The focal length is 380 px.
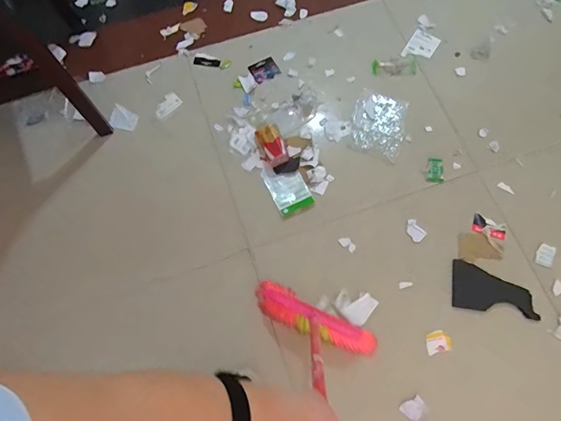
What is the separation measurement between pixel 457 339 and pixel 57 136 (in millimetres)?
1460

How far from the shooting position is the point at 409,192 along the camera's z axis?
1.218m

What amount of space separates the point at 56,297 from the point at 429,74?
1447 mm

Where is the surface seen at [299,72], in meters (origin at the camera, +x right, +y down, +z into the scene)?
(0.067, -0.491, 1.366)

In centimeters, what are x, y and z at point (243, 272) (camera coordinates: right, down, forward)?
(-11.8, 19.7, 122.6)

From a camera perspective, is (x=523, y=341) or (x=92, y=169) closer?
(x=523, y=341)

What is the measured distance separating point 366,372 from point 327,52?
1067 mm

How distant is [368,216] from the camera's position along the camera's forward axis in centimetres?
119.2

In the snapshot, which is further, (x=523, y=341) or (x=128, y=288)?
(x=128, y=288)

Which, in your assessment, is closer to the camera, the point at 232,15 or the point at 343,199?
the point at 343,199

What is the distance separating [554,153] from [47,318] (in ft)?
5.581

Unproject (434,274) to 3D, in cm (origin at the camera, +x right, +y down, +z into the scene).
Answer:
(45.3, 19.0, 113.5)

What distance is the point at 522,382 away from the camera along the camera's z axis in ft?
3.418

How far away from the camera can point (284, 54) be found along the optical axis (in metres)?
1.379

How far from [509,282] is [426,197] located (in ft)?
1.107

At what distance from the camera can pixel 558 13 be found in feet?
4.556

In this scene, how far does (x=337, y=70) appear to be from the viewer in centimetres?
136.7

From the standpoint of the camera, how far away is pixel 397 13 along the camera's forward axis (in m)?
1.426

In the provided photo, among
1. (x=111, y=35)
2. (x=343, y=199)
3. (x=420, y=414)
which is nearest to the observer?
(x=420, y=414)

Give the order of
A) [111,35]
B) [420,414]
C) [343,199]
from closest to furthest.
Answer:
1. [420,414]
2. [343,199]
3. [111,35]

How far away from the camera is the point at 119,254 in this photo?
1257mm

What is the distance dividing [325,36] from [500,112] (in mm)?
662

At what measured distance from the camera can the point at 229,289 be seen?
1223 millimetres
